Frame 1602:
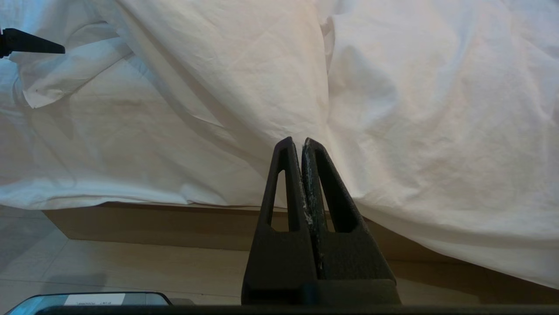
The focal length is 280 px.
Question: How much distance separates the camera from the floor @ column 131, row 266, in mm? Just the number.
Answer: 790

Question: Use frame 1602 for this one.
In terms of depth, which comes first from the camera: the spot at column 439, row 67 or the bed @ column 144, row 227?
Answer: spot at column 439, row 67

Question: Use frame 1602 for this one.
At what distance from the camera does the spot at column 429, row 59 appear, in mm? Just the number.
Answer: 350

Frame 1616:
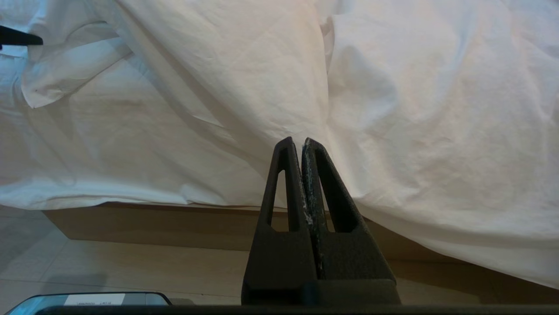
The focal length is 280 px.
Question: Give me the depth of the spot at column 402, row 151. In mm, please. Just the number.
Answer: 340

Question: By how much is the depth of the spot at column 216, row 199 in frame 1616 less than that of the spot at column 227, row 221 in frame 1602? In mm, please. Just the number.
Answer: 140

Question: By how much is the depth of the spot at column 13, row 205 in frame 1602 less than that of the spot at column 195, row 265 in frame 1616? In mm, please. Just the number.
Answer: 241

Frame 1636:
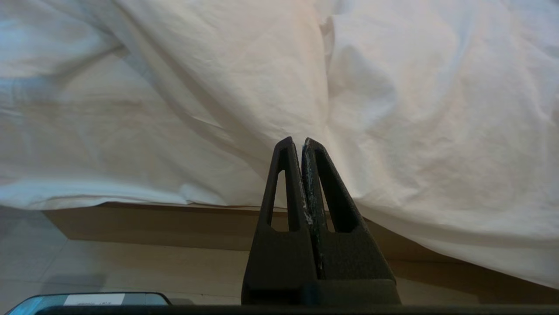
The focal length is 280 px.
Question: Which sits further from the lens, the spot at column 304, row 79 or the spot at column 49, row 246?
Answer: spot at column 49, row 246

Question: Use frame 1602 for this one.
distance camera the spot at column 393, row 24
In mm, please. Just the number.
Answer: 373

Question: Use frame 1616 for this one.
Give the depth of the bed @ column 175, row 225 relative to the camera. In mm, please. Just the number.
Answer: 709

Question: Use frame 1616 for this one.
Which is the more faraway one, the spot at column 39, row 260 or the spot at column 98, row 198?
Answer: spot at column 39, row 260

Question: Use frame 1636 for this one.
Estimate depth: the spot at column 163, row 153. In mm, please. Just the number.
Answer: 489

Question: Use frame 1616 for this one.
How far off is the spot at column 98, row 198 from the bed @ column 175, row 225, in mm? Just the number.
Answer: 205

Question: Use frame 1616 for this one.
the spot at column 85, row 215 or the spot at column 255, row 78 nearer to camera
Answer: spot at column 255, row 78

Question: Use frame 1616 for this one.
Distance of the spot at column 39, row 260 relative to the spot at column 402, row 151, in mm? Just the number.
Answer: 1019

